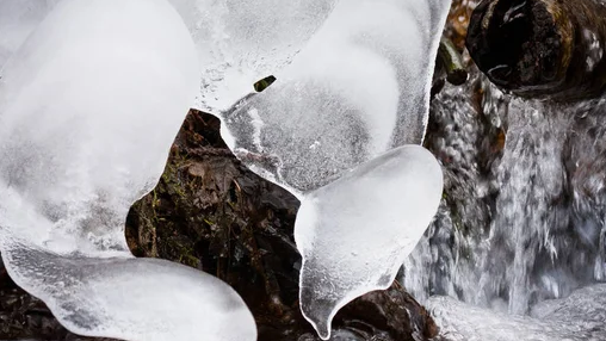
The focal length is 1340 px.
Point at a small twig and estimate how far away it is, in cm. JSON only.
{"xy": [452, 62], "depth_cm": 96.2}
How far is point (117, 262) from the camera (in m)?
0.565
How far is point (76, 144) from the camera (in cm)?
55.8
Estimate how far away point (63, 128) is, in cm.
55.7
